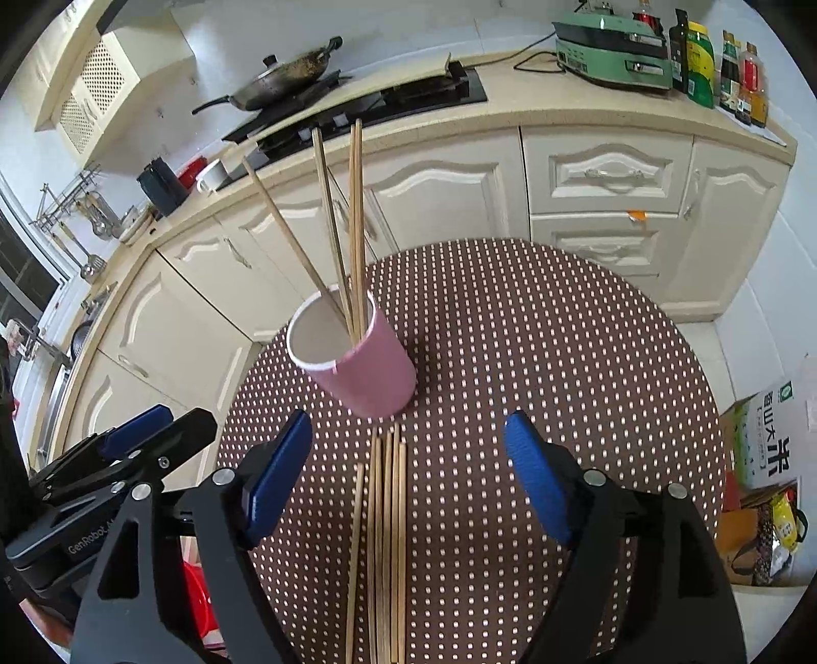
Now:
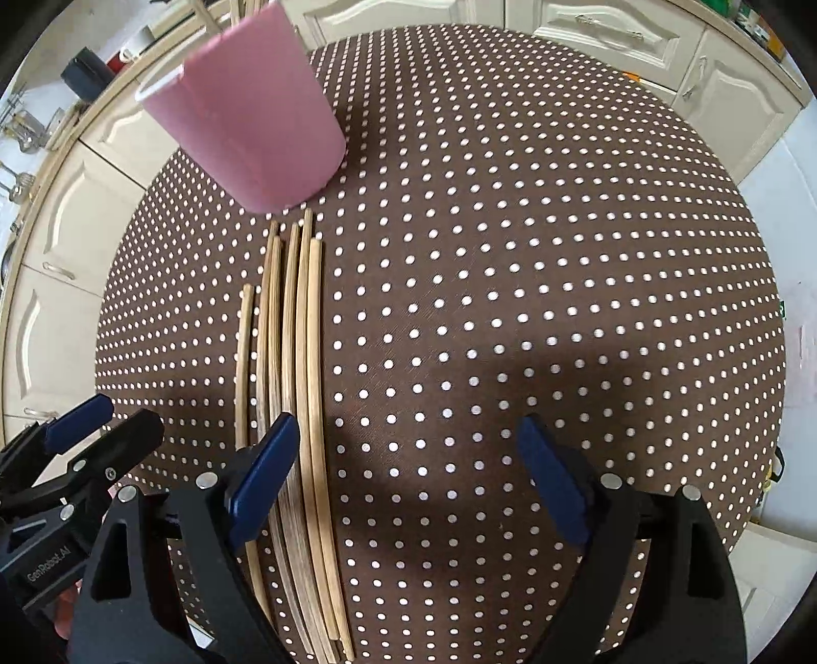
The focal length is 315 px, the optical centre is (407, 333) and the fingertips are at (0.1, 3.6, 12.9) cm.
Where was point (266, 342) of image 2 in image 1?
[374, 497]
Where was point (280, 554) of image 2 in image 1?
[371, 611]
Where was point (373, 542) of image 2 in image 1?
[428, 601]
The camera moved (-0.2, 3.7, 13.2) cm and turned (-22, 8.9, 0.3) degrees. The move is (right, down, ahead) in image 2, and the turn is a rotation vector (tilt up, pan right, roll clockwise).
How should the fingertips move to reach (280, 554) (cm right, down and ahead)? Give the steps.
Match in image 1: (371, 611)
Lens distortion: too large to triangulate
Depth by eye ≈ 11.5 cm
Right of the camera ≈ -6.1 cm
Down from the camera ≈ 10.7 cm
Offset = (right, down, depth) - fingertips = (-6.1, 10.7, 11.5) - (0.1, 3.6, 12.9) = (-6.2, 7.1, -1.4) cm
Between the fingers? no
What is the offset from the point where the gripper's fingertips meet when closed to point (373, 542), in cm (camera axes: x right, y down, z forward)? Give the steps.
Match in image 1: (428, 601)
Lens distortion: too large to triangulate
Depth by eye ≈ 11.5 cm
Right of the camera ≈ -1.5 cm
Down from the camera ≈ 9.1 cm
Offset = (right, down, depth) - fingertips = (-1.5, 9.1, 11.5) - (0.1, 3.6, 12.9) = (-1.6, 5.5, -1.4) cm
Between the fingers? no
